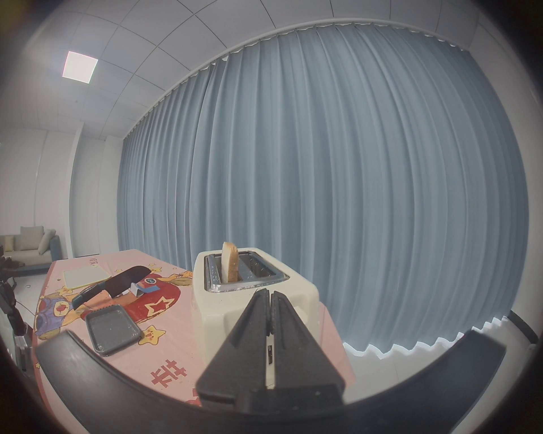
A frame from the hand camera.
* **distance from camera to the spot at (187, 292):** 14.8 in
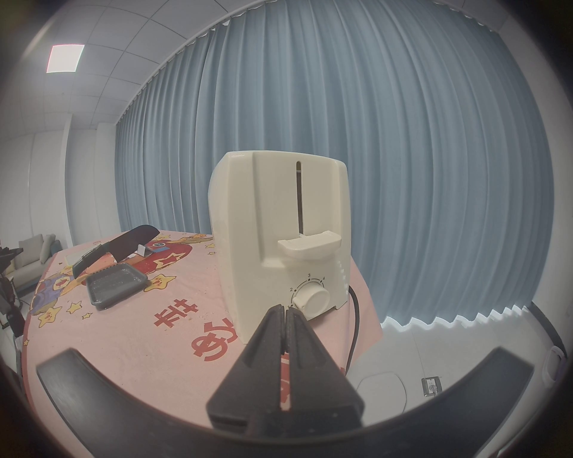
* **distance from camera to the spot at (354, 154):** 29.1 in
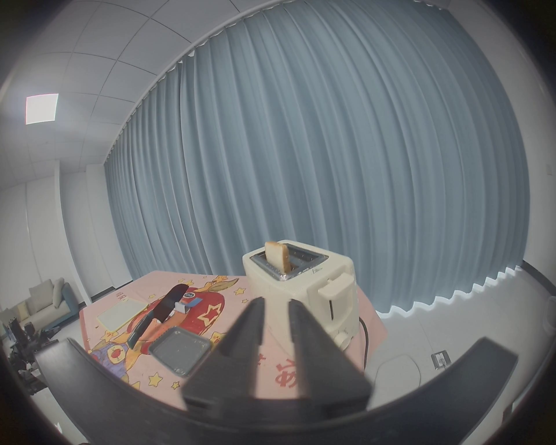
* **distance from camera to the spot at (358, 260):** 36.0 in
